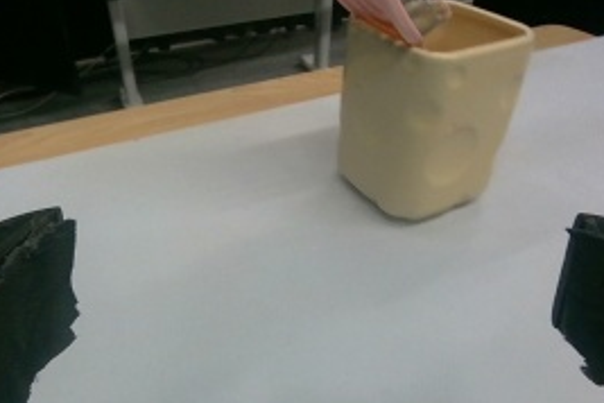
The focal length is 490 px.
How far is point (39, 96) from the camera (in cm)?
184.2
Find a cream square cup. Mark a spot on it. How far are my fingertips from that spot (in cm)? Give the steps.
Where the fingertips would meet: at (308, 243), depth ~ 11.4 cm
Cream square cup: at (428, 98), depth ~ 25.3 cm
Forward = object depth - fingertip depth = 25.3 - 11.4 = 13.9 cm
Right of the fingertips ~ 7.4 cm
Down from the fingertips ~ -6.6 cm
Distance = sqrt(forward**2 + right**2 + down**2) = sqrt(13.9**2 + 7.4**2 + (-6.6)**2) = 17.1 cm
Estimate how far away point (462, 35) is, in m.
0.308
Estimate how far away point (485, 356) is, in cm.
23.5
